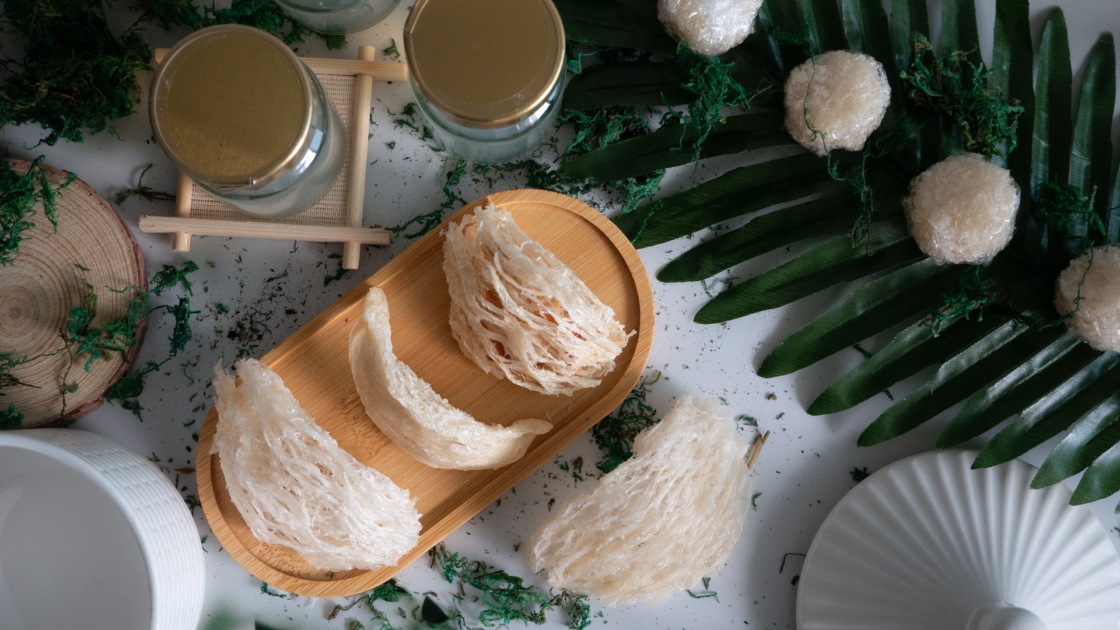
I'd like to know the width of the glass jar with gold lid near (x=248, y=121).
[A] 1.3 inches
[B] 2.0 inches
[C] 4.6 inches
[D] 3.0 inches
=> D
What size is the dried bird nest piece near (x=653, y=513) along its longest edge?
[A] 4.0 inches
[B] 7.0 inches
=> A
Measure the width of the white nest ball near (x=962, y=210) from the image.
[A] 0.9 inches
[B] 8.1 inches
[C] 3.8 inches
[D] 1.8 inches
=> D
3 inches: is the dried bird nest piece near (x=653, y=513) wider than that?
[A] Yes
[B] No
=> B
